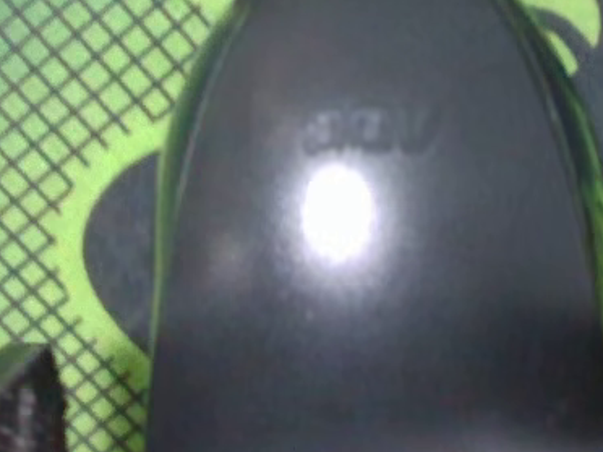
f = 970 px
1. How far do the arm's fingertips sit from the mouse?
Roughly 3 centimetres
